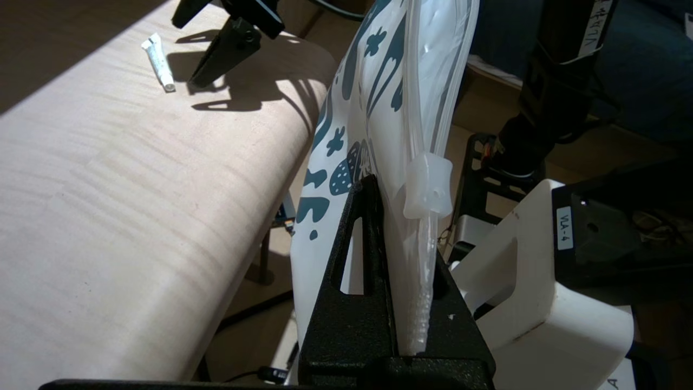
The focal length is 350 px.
How far from the camera would you say the spot at <211, 64> is (cm)?
Answer:
about 28.9 centimeters
Seen from the camera, which is farther off, the spot at <672, 103> or the spot at <275, 147>?
Answer:
the spot at <672, 103>
The spot at <645, 129> is less than 200 centimeters from camera, true? Reply YES or NO.
Answer:
YES
Tell me the distance from the camera to the spot at <162, 195>. I need it in cm.
Answer:
about 26.5 centimeters
